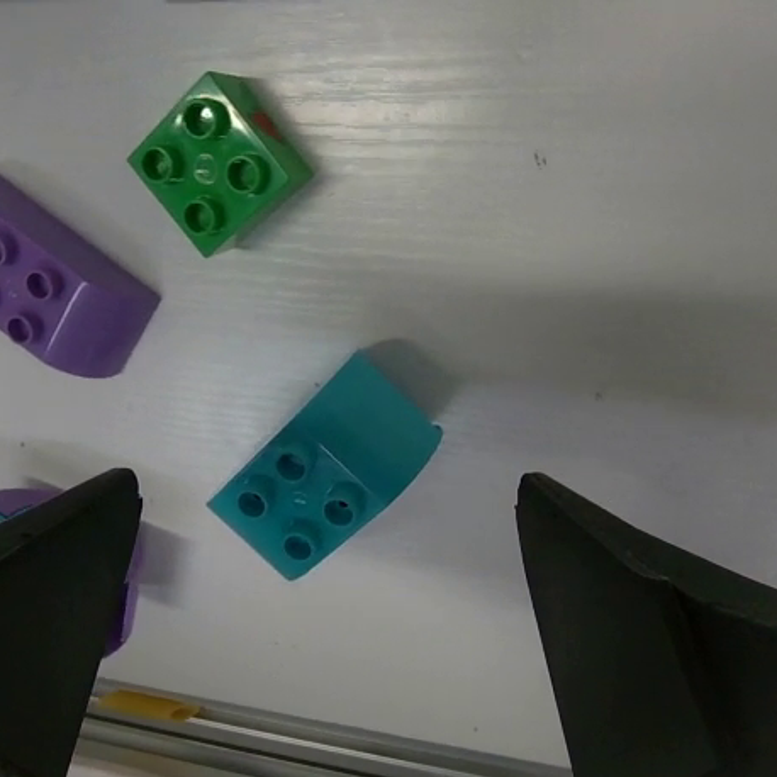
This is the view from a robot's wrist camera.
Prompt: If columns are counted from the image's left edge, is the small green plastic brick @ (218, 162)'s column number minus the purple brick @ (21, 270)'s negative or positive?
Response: positive

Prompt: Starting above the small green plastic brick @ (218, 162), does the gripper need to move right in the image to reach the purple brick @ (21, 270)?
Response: no

